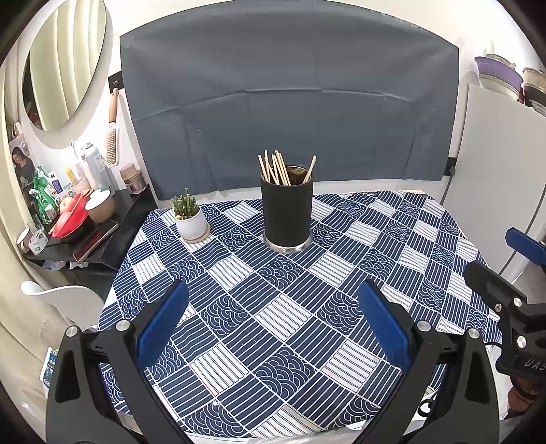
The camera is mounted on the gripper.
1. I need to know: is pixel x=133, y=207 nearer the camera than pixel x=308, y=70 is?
nope
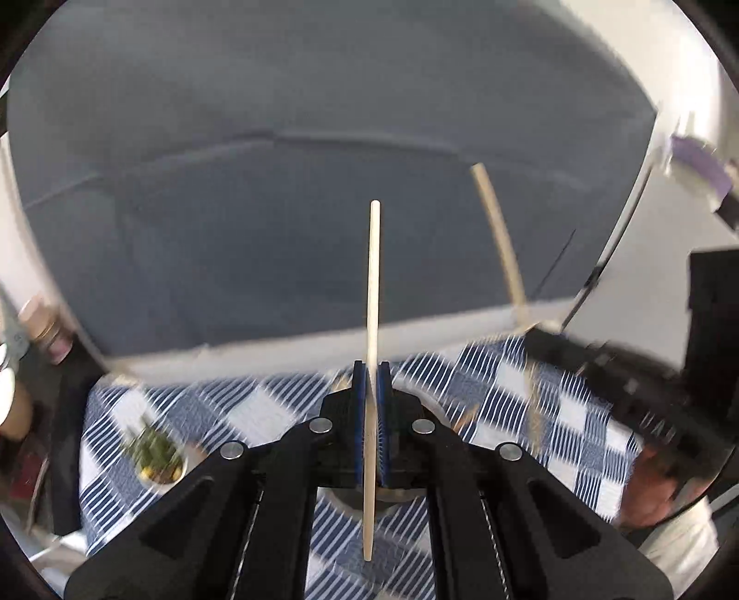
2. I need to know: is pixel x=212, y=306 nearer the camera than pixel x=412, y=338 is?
yep
